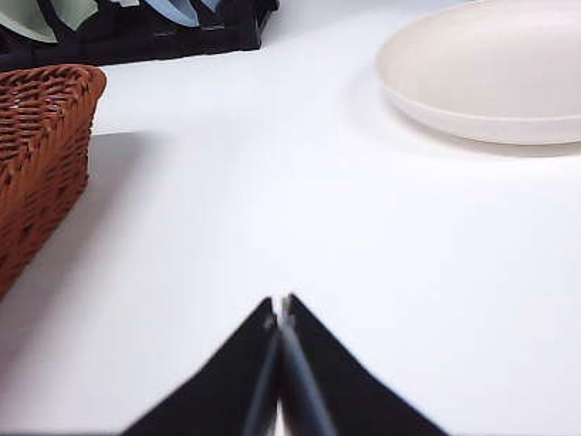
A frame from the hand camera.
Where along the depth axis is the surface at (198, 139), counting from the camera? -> 447 mm
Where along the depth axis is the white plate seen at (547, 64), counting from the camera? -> 432 mm
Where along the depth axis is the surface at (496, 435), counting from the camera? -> 224 mm
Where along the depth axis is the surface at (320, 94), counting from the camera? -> 472 mm
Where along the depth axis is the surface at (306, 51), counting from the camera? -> 547 mm
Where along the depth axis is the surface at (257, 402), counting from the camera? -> 93 mm
